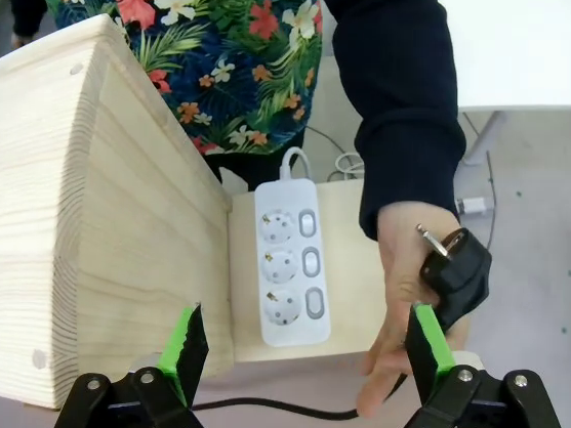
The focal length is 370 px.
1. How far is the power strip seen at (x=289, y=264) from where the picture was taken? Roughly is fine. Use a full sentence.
The depth of the power strip seen at (x=289, y=264) is 0.37 m.
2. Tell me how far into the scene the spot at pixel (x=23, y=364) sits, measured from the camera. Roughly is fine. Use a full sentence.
In camera coordinates, the spot at pixel (x=23, y=364) has a depth of 0.12 m.
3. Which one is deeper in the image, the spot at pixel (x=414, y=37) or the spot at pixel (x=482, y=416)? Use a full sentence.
Comparing how far the spot at pixel (x=482, y=416) and the spot at pixel (x=414, y=37) are from the camera, the farther is the spot at pixel (x=414, y=37).
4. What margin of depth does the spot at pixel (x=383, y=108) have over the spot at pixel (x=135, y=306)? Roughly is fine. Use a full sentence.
The spot at pixel (x=383, y=108) is more remote from the camera than the spot at pixel (x=135, y=306) by 0.10 m.
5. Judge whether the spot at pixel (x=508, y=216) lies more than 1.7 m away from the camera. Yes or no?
no
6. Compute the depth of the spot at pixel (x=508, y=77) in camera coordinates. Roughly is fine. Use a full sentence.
The range from the camera to the spot at pixel (x=508, y=77) is 0.54 m.
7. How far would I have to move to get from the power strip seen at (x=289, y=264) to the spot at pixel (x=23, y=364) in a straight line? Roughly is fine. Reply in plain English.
Straight-line distance, the power strip seen at (x=289, y=264) to the spot at pixel (x=23, y=364): 0.28 m.
